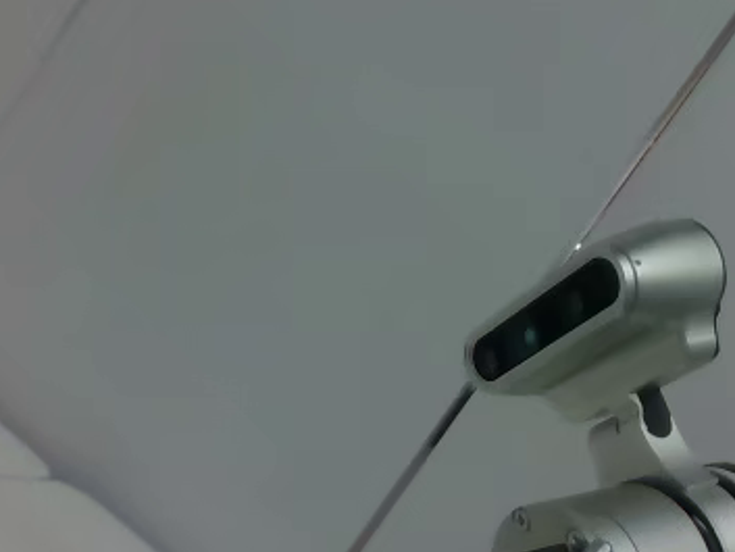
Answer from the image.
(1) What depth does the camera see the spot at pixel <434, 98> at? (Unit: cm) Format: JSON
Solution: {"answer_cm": 82.6}
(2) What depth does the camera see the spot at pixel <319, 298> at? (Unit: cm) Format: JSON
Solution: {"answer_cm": 82.4}
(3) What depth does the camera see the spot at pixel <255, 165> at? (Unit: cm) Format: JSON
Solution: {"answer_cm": 84.9}
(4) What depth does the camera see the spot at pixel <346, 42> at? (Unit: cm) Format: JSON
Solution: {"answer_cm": 84.7}
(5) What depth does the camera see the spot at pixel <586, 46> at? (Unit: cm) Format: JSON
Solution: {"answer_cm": 80.5}
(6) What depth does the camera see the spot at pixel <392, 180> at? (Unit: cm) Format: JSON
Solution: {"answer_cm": 82.4}
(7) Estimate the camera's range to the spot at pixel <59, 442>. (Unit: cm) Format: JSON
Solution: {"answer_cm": 84.6}
